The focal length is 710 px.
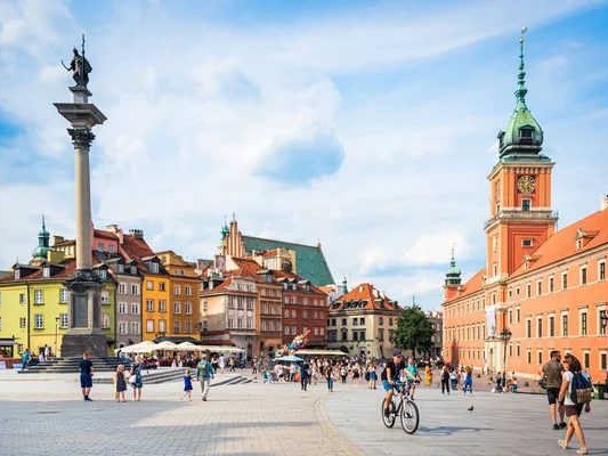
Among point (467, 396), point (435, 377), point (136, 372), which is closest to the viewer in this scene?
point (136, 372)

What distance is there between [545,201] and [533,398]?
42668mm

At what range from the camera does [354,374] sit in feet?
159

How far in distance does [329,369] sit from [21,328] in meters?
47.2

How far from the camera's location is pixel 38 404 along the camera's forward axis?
77.6 feet

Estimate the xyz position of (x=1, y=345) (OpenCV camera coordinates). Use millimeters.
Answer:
(-30381, 11870, 71527)

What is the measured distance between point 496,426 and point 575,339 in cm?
3569

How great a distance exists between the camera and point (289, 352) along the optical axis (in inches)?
2555

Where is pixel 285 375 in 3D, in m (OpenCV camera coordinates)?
(-1.29, 10.46, 50.03)

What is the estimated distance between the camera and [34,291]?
239 feet

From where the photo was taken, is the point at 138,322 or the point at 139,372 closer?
the point at 139,372

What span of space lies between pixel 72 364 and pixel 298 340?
3258cm

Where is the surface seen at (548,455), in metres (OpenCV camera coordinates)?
(4.33, 4.03, 12.44)

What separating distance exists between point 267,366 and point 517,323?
2600 cm

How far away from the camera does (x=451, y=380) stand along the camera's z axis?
41.9 meters

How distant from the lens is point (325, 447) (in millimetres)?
13331

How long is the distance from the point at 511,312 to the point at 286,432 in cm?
5810

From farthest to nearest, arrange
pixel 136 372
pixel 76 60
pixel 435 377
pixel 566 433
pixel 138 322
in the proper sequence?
pixel 138 322
pixel 435 377
pixel 76 60
pixel 136 372
pixel 566 433

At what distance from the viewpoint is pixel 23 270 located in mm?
75203

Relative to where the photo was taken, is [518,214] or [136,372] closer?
[136,372]

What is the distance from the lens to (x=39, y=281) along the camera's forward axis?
7241 centimetres

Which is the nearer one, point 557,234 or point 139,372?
point 139,372

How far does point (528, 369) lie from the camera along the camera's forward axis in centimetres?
6267
